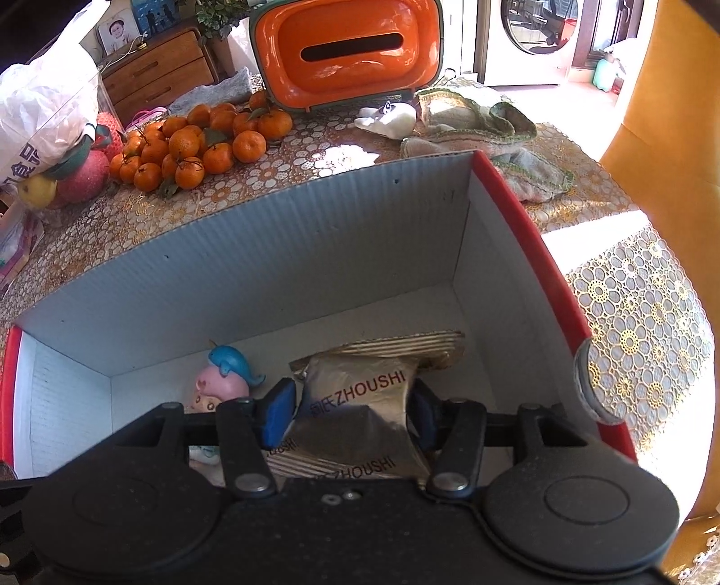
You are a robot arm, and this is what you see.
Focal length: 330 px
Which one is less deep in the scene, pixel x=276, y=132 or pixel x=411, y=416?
pixel x=411, y=416
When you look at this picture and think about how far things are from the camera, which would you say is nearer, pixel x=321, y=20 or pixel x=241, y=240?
pixel x=241, y=240
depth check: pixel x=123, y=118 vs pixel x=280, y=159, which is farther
pixel x=123, y=118
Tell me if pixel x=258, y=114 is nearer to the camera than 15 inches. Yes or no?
yes
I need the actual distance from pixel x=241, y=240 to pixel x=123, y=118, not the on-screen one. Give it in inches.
61.4 inches
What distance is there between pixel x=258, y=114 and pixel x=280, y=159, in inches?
2.4 inches
